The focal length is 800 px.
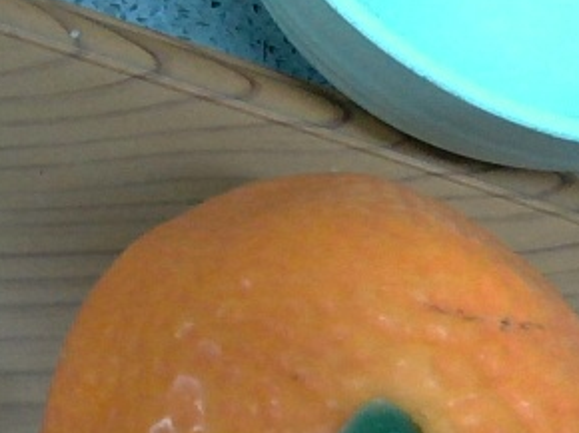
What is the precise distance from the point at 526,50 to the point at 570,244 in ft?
0.148

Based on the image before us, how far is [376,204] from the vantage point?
0.295ft

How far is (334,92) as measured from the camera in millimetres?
162

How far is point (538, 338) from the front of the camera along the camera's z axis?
8.5 cm

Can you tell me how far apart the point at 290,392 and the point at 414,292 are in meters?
0.016

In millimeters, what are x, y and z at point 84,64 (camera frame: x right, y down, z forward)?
(-39, -29, 151)

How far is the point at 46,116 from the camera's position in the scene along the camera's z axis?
147 millimetres

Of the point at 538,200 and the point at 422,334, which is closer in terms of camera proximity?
the point at 422,334

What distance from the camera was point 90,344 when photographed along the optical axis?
0.086 meters

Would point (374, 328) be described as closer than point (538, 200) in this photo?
Yes

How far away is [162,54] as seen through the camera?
15.7 cm

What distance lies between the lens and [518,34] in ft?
0.604

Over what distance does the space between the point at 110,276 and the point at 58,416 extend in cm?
1.8

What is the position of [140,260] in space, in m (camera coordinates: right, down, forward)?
(-0.017, 0.005, 0.090)

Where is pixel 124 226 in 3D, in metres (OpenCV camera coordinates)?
(-0.030, 0.002, 0.144)

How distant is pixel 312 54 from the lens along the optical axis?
0.140 m

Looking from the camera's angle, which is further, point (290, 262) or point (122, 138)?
point (122, 138)

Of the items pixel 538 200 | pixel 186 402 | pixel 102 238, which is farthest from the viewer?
pixel 538 200

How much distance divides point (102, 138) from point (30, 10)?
0.030 m

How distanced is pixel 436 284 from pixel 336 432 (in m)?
0.019

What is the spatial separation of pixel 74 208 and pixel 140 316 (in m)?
0.066

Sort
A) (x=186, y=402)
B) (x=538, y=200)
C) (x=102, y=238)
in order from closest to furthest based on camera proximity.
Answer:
(x=186, y=402)
(x=102, y=238)
(x=538, y=200)

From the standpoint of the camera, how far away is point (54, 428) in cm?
8.5
